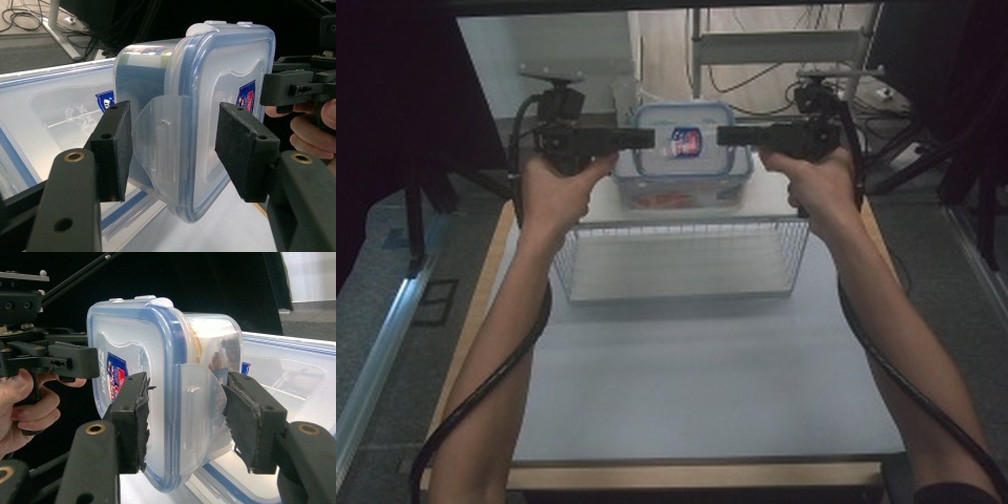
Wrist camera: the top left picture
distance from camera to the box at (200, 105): 10.8 centimeters
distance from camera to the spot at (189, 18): 133.3 centimeters
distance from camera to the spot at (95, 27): 173.8 centimeters
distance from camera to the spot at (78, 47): 172.0 centimeters
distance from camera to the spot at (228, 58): 13.0 centimeters
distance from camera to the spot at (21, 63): 136.5 centimeters
